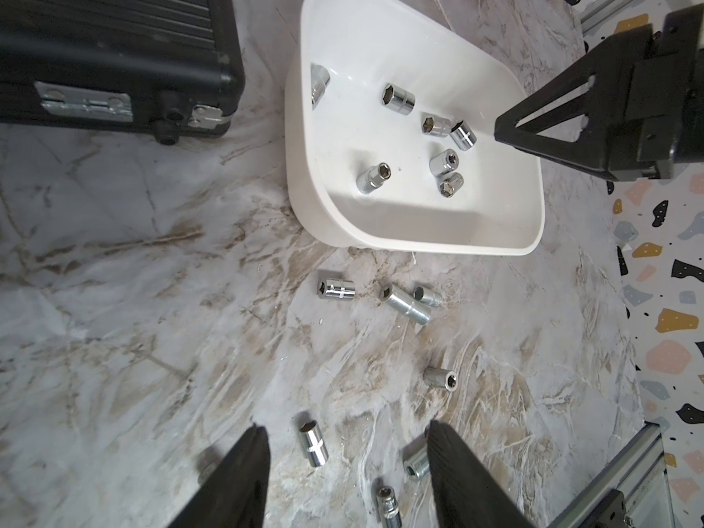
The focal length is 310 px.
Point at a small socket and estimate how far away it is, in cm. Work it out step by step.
Location: (374, 176)
Endpoints: (357, 187), (390, 168)
Apparent size = sqrt((390 - 357)^2 + (187 - 168)^2) = 38 px
Actual size ≈ 3.0 cm
Distance = focal length * actual size / apparent size = 310 * 3.0 / 38 = 24.5 cm
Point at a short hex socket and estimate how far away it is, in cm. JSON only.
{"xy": [441, 378], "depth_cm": 26.2}
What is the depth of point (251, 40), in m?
0.225
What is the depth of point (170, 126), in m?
0.167
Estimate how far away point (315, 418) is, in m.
0.221
